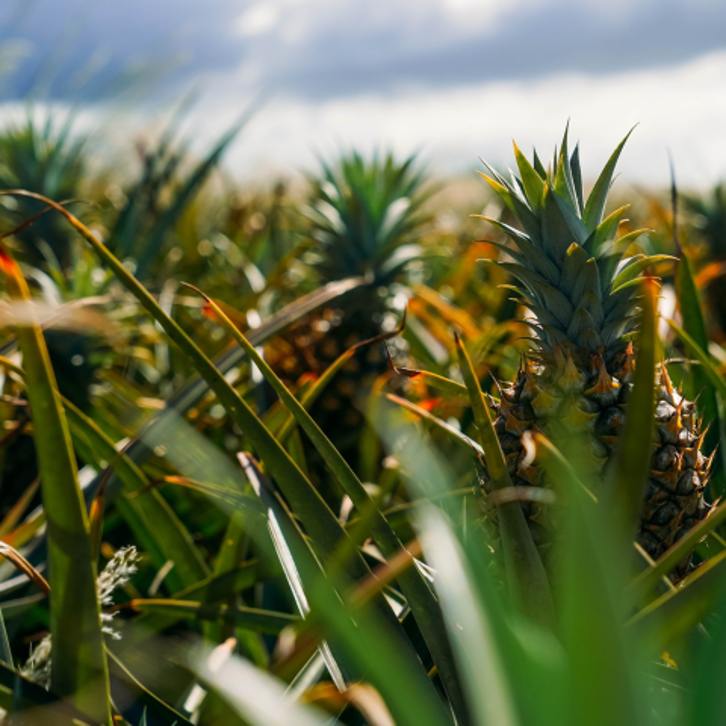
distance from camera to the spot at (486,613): 345 millimetres
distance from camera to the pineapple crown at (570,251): 536 millimetres
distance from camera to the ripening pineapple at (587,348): 563 millimetres
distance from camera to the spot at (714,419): 721 millimetres
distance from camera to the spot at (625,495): 381 millimetres
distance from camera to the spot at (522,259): 575 millimetres
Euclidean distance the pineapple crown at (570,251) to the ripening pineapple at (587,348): 67 millimetres
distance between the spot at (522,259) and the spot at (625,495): 235 millimetres
